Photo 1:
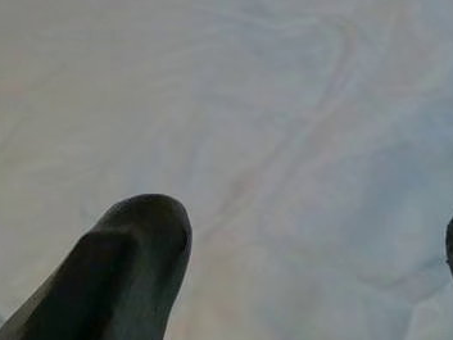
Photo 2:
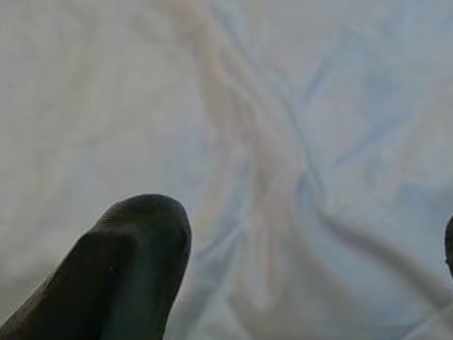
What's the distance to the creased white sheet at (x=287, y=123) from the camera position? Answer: 12.7in.
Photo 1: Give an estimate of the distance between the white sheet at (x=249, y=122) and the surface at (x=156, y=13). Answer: About 6.5in apart.
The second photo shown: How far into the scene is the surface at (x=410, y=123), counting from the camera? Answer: 11.9in from the camera.
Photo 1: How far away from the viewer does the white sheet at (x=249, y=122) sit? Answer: Estimated at 13.2in.
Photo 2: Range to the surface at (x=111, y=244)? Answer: Looks like 3.1in.
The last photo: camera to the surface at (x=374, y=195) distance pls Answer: That's 11.1in.
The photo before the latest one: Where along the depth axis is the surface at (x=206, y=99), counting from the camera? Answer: Roughly 14.2in from the viewpoint.
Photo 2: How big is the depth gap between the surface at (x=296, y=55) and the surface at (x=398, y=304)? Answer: About 3.8in further away.
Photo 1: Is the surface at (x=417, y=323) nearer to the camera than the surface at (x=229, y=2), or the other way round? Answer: Should be the surface at (x=417, y=323).
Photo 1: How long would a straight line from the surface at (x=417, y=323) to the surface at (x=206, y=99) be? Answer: It comes to 7.9in.
